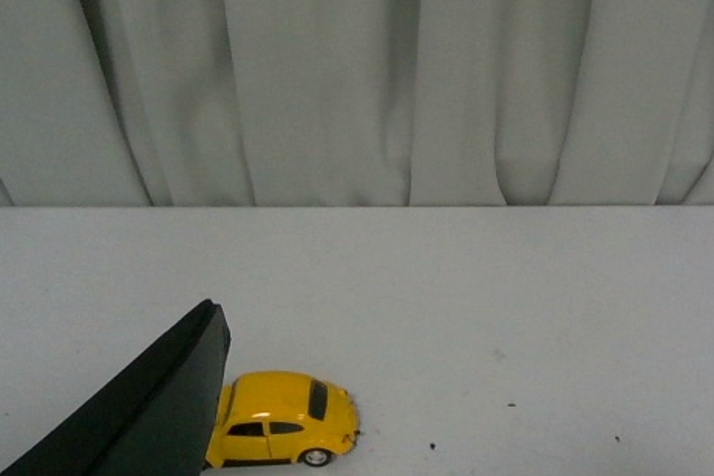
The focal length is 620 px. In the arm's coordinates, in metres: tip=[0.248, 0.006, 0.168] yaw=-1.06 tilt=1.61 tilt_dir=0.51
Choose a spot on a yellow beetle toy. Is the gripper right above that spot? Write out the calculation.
Yellow beetle toy: at (282, 416)
Spot straight below the gripper: below the picture
Error right in the picture ≈ -0.075 m
Error up in the picture ≈ 0.157 m
Picture right, in the arm's axes = (cos(yaw), sin(yaw)) = (cos(-1.06), sin(-1.06)) = (0.489, -0.872)
Picture up, in the arm's axes = (-sin(yaw), cos(yaw)) = (0.872, 0.489)
Move = error right * picture right + error up * picture up = -0.075 * (0.489, -0.872) + 0.157 * (0.872, 0.489) = (0.100, 0.142) m
Goal = tip + move = (0.248, 0.006) + (0.100, 0.142) = (0.348, 0.148) m
Distance to move = sqrt(0.100^2 + 0.142^2) = 0.174 m
Lined up (within 0.02 m)? 0.174 >= 0.02, so no
